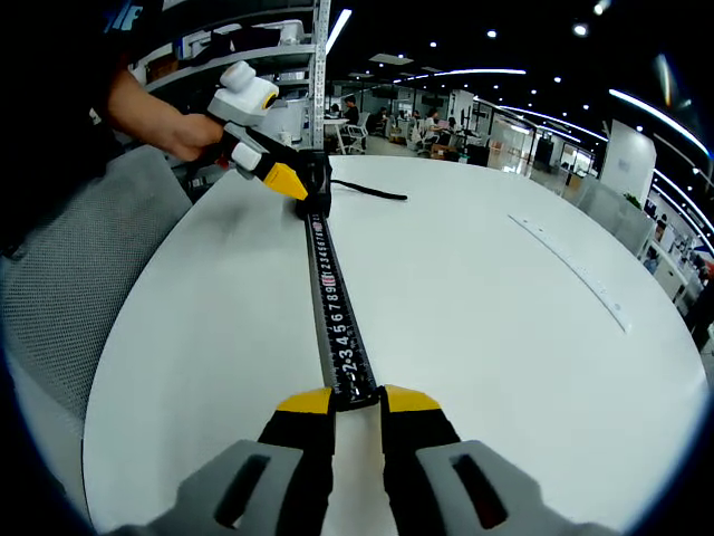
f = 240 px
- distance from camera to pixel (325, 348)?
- About 14.4 centimetres.
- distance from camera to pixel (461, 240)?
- About 27.7 centimetres.
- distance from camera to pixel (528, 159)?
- About 407.9 centimetres.
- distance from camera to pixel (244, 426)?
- About 10.5 centimetres.
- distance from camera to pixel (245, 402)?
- About 11.7 centimetres.
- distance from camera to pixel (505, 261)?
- About 24.9 centimetres.
